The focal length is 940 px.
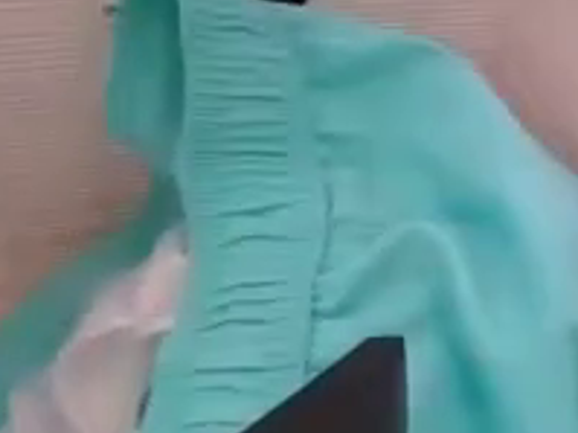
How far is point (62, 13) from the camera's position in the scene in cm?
34.1

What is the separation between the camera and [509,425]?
256 millimetres

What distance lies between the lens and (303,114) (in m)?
0.31

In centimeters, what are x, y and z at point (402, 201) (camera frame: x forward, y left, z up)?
(29.7, -3.7, 0.5)

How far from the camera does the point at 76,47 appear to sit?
1.149 feet

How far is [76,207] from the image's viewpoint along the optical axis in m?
0.40

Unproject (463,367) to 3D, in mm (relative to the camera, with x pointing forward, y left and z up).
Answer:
(269, -51, -44)

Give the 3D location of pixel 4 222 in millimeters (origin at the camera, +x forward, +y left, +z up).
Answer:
(401, 110, -2)

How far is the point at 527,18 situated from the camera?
37.4 cm

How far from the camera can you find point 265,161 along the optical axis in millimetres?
301

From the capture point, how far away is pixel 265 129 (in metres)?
0.31

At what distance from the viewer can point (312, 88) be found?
31.5 cm
